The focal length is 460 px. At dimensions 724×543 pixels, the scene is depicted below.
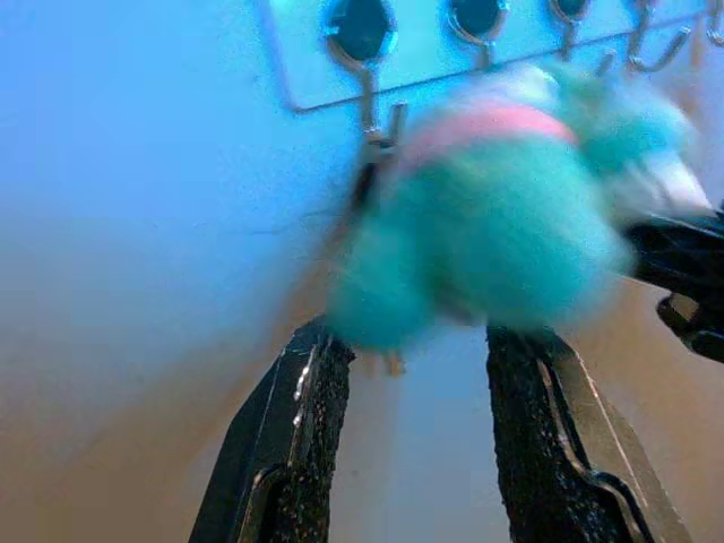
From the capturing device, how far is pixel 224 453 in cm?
7.0

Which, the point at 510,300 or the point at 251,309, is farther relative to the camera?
the point at 251,309

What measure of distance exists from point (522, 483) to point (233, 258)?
10.0 centimetres

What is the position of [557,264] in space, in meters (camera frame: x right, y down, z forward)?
(0.032, -0.001, 0.076)

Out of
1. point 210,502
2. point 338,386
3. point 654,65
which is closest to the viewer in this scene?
point 210,502

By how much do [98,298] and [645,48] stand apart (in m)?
0.21

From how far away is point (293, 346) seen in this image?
87 millimetres

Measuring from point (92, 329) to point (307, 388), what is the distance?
8.5 cm

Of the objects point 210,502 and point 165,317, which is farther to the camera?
point 165,317

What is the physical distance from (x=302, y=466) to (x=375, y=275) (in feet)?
0.12

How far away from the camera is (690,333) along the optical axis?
14.8cm

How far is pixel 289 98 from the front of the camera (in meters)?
0.13

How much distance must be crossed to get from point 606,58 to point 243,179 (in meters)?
0.14

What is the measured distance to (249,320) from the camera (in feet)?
0.48

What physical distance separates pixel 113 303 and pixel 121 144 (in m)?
0.04

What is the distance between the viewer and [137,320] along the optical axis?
0.439 ft

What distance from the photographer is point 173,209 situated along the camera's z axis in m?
0.13

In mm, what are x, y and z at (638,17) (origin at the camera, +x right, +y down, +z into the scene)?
(99, -92, 167)

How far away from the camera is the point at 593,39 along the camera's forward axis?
162 millimetres

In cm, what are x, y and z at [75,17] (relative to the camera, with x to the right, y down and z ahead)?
(-6.8, -5.9, 10.7)

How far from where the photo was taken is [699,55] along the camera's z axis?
186 mm

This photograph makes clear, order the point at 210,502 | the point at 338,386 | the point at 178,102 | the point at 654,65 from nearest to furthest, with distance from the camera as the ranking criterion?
the point at 210,502 < the point at 338,386 < the point at 178,102 < the point at 654,65
